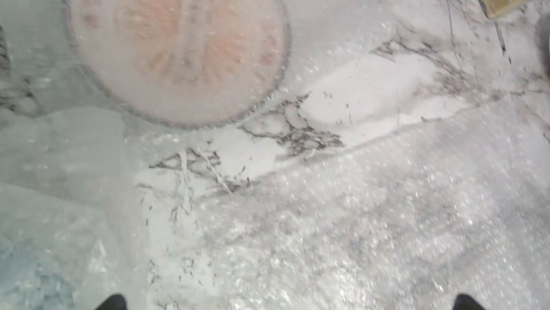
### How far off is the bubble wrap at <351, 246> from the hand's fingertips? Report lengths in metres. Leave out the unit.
0.229

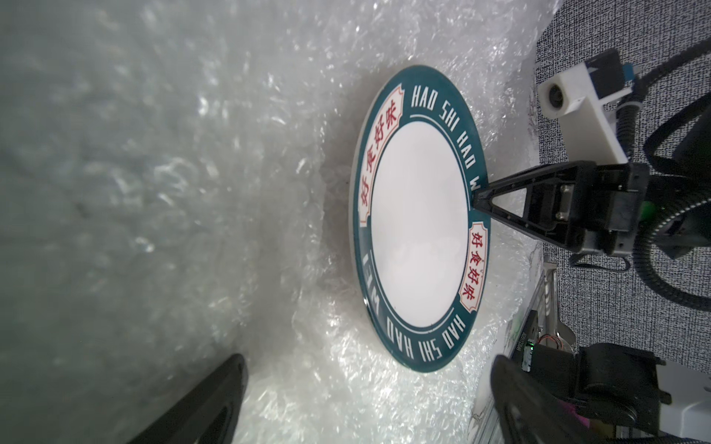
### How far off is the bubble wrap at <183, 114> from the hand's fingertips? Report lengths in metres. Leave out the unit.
0.101

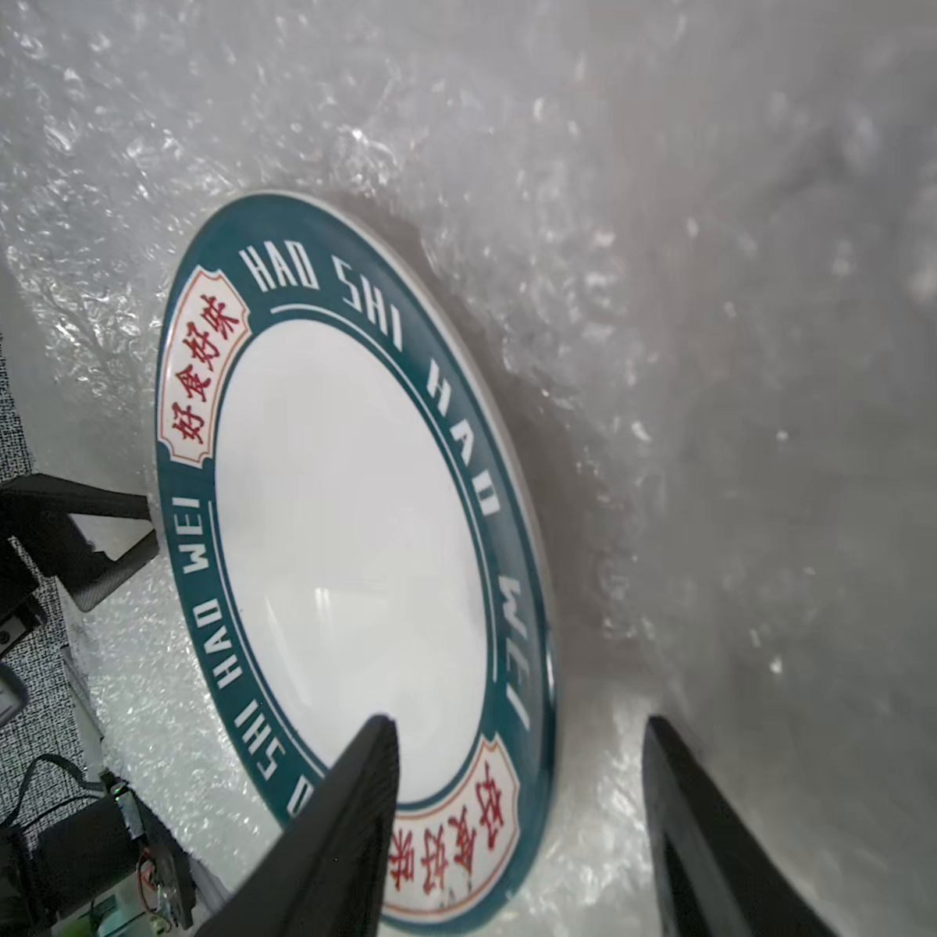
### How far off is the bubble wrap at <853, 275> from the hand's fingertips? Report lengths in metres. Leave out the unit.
0.089

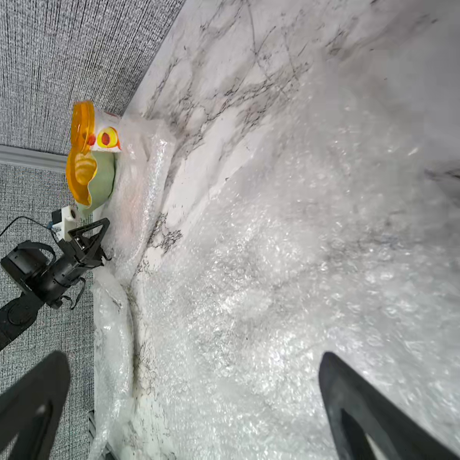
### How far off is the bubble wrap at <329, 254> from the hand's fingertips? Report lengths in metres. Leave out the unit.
0.137

